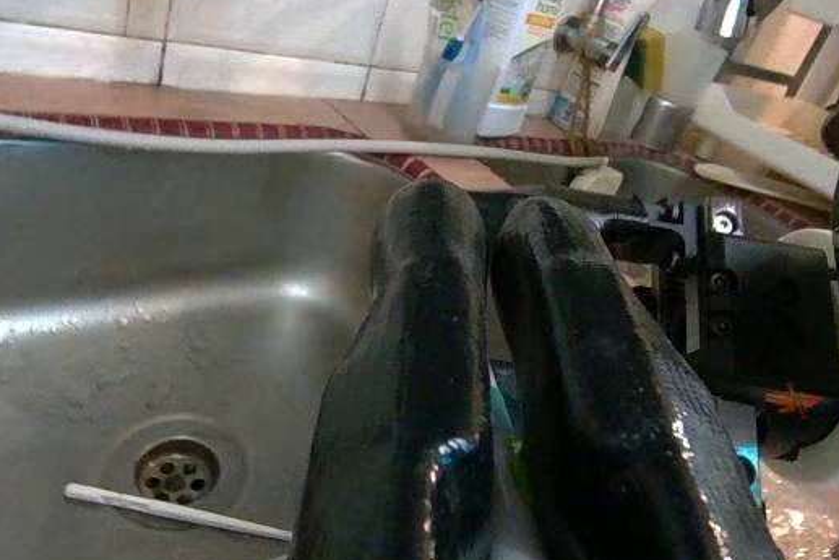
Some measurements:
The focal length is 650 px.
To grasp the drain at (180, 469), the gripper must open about 5.0 cm.
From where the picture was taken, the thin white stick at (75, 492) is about 36.8 cm away.
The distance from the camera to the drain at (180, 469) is 40.8 cm.
